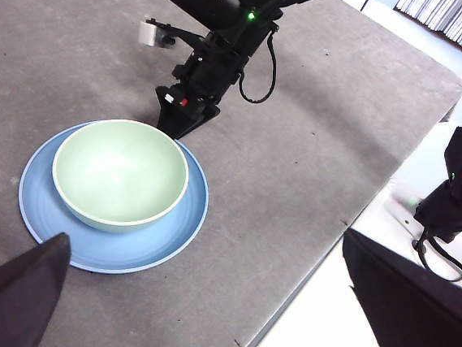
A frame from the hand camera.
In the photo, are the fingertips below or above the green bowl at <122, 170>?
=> below
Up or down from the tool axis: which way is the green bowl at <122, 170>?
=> down
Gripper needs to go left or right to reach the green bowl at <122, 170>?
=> left
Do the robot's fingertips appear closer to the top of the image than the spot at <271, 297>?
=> yes
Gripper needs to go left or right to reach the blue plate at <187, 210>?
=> left
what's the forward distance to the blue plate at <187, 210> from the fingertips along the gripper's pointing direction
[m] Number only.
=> 0.275
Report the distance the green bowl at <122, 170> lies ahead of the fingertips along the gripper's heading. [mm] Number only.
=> 305
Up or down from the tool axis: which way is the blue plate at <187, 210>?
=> down
